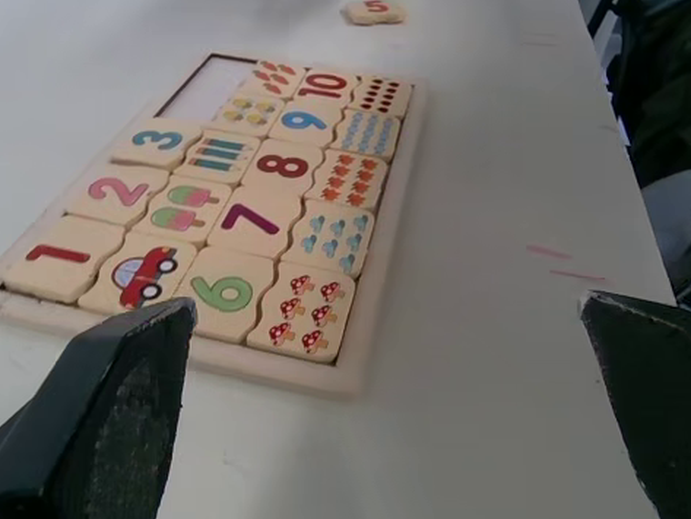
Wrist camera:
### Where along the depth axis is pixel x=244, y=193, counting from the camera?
approximately 22.9 cm

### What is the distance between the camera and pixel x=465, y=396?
approximately 17.2 cm

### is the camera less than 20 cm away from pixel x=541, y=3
no

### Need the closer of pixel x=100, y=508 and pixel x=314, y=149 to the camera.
pixel x=100, y=508

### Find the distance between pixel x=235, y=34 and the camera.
approximately 35.6 cm

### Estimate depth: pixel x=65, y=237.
approximately 20.3 cm

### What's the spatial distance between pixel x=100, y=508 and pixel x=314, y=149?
approximately 20.7 cm

